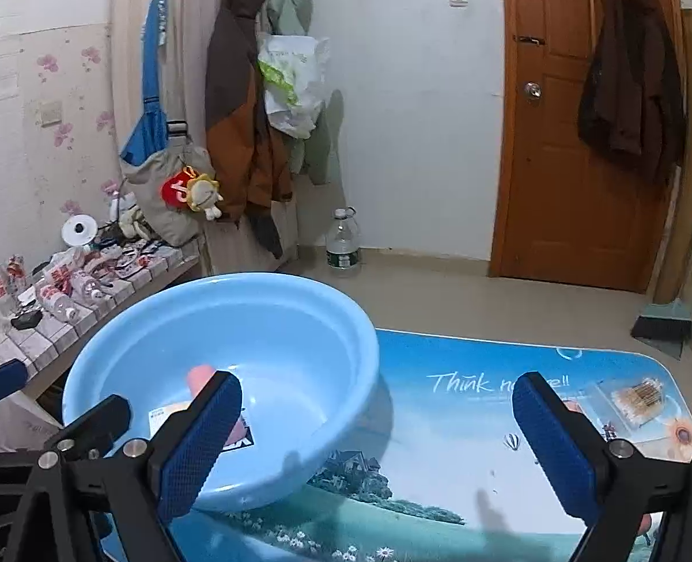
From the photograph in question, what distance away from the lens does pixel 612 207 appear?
1.252 m

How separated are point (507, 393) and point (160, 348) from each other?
0.353 m

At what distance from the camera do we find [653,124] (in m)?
0.871

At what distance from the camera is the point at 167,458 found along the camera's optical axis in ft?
0.220

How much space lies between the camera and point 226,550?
0.618ft

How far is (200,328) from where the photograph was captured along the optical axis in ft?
1.143

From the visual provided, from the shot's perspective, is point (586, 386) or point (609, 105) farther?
point (609, 105)

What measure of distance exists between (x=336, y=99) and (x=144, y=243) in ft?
3.423

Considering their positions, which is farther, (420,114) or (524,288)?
(524,288)

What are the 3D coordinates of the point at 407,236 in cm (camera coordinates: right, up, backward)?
(30.1, 21.9, -170.0)

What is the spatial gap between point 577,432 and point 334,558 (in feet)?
0.668

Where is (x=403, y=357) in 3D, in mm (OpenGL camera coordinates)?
(62, -85, -380)

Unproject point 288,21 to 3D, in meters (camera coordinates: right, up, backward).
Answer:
(-0.262, 1.055, -1.144)

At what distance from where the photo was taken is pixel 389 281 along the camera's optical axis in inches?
65.27

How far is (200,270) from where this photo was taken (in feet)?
3.798

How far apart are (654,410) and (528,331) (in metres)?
1.105

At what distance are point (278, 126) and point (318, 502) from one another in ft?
3.595

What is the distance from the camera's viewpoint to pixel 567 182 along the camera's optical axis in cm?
129.4

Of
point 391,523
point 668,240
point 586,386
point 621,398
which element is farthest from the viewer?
point 668,240

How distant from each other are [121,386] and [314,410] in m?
0.184

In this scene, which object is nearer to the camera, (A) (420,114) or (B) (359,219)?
(A) (420,114)

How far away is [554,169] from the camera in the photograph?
129.0 cm

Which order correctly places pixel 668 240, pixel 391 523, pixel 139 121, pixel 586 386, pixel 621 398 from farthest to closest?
pixel 668 240
pixel 139 121
pixel 586 386
pixel 621 398
pixel 391 523
